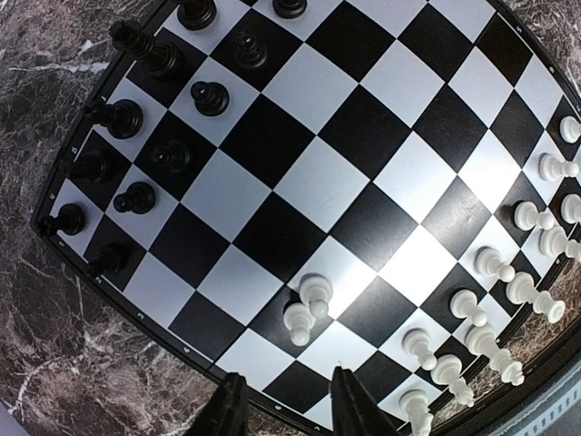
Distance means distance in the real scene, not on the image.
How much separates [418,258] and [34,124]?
246 mm

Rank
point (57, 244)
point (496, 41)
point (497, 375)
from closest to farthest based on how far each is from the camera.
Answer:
point (496, 41) → point (57, 244) → point (497, 375)

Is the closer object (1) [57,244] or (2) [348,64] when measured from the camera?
(2) [348,64]

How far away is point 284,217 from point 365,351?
0.085 m

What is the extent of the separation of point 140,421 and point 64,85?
24.8cm

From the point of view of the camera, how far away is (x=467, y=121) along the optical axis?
13.1cm

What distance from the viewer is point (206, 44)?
0.128m

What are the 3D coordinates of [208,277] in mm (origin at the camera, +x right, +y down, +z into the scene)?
(-37, 29, 149)

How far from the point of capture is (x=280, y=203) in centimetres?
14.1

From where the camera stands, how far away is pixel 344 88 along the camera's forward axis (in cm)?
13.0

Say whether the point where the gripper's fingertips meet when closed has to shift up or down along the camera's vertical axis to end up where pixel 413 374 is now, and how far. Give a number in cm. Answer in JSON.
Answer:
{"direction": "down", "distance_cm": 3.7}

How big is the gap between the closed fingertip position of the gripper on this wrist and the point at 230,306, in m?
0.067

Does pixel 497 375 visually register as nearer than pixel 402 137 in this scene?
No

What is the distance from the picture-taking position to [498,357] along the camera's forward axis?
124mm

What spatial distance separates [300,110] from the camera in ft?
0.436

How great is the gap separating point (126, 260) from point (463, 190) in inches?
6.93

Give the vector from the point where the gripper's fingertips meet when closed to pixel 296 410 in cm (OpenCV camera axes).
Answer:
(0.6, 6.1, 7.1)

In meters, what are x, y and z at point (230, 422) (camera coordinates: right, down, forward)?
(-0.014, 0.052, 0.068)

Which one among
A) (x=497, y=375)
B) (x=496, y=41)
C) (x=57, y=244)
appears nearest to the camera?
(x=496, y=41)

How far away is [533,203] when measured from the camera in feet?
0.447

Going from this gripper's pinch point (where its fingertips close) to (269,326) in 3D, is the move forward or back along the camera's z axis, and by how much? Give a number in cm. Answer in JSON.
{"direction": "forward", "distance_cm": 6.0}

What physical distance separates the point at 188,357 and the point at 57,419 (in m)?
0.205

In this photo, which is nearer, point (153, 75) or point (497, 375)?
point (153, 75)

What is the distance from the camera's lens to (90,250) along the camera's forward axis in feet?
0.491

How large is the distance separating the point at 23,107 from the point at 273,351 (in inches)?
8.90

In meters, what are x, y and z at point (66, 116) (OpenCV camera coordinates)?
(-0.133, -0.063, 0.153)

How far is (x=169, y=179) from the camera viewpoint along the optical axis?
14.1 centimetres
